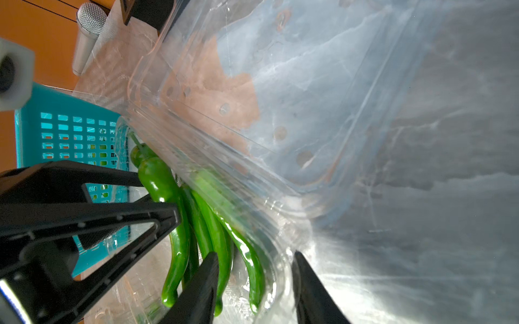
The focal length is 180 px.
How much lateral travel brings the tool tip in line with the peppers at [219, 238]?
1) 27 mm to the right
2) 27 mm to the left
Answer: 2
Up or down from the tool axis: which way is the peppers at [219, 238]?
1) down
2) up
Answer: 1
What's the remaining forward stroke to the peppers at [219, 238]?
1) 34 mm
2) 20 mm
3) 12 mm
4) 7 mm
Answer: 1
